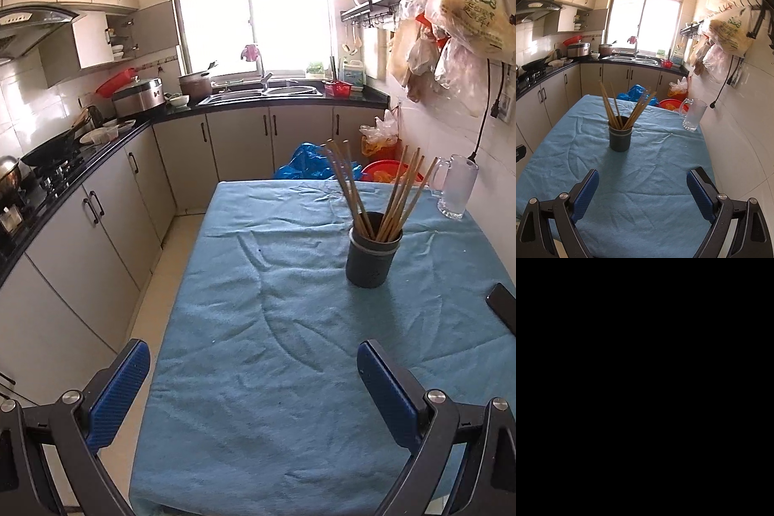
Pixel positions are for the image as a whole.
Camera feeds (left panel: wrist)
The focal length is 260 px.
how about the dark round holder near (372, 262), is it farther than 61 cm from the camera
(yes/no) no
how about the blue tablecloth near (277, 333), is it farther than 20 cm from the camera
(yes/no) yes
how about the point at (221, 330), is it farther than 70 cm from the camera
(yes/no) no
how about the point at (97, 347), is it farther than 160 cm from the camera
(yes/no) no
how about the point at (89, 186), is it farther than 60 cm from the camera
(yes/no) yes
